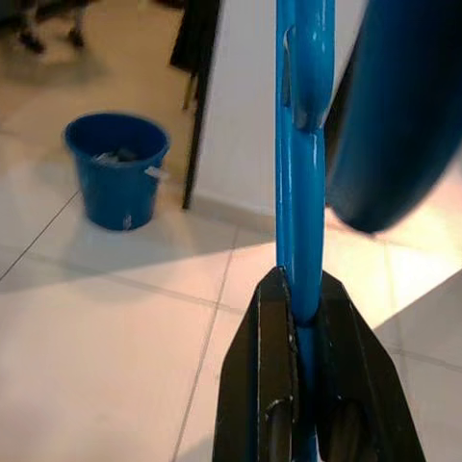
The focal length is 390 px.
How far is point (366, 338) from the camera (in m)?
0.074
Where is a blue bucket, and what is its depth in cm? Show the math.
Location: (118, 190)
Edge pixels: (75, 161), (158, 181)
Span in the image = sqrt((158 - 75)**2 + (181 - 161)**2) = 85 px
True span ~ 21.3 cm
Depth = focal length * true span / span in the image = 390 * 21.3 / 85 = 97.7 cm
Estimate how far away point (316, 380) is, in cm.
7.0
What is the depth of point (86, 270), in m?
1.001
